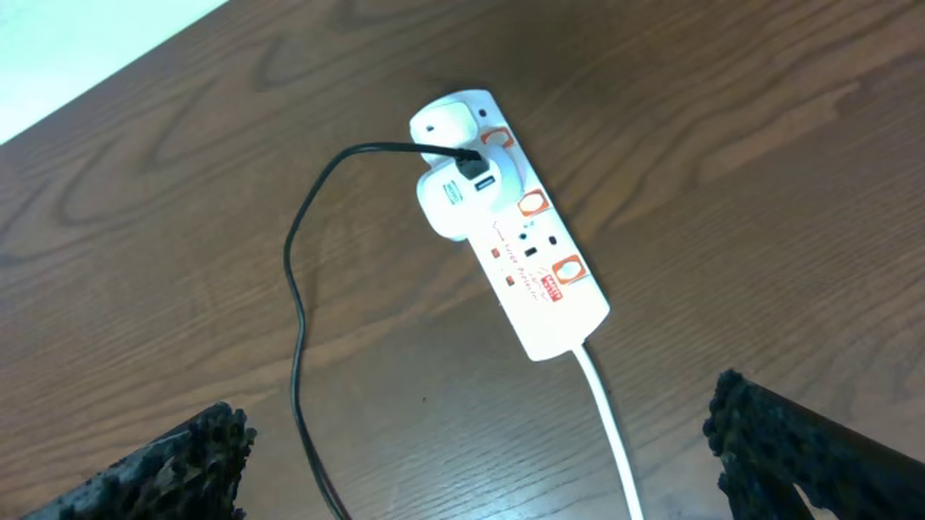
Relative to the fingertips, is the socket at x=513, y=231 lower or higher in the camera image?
In the camera image, the socket at x=513, y=231 appears higher than the fingertips.
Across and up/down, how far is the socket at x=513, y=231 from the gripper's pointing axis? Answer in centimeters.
Move the gripper 3.8 cm to the right and 5.0 cm down.
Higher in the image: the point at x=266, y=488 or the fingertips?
The fingertips are higher in the image.
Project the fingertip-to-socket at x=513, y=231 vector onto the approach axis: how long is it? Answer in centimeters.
23.8 cm or so.
